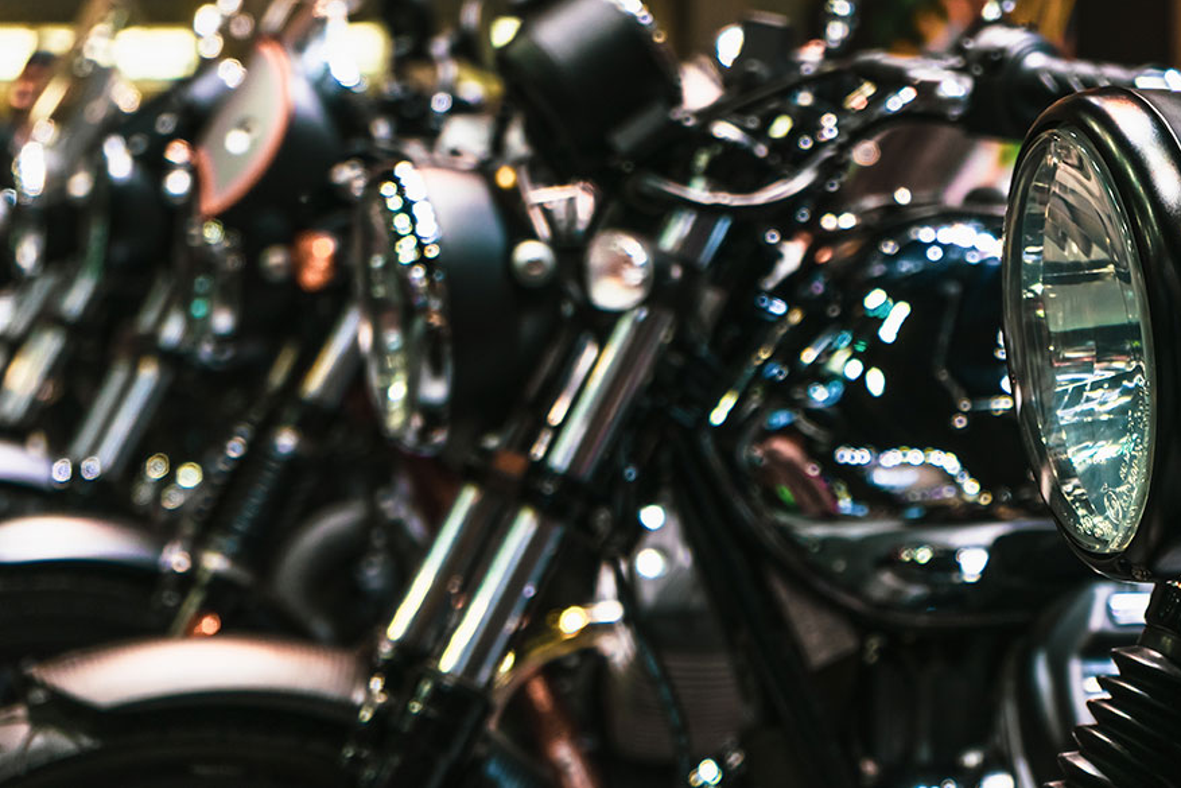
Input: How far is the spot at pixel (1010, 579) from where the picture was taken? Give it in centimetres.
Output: approx. 171.6 cm
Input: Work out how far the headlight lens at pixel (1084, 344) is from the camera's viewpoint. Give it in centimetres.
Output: approx. 115.8 cm
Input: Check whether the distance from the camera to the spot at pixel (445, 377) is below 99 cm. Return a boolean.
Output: false
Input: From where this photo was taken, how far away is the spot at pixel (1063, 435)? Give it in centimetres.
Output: approx. 117.2 cm
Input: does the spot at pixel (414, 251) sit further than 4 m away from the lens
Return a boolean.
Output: false
